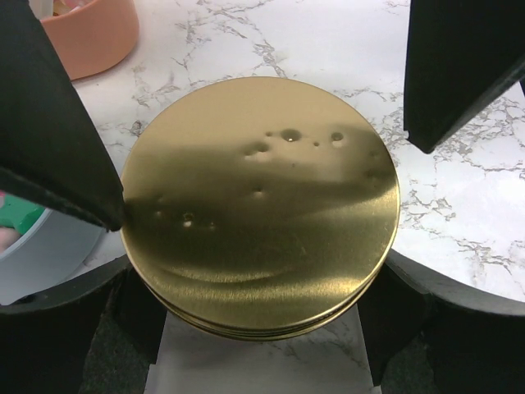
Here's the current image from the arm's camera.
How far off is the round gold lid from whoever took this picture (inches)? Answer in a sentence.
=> The round gold lid is at a depth of 3.5in.
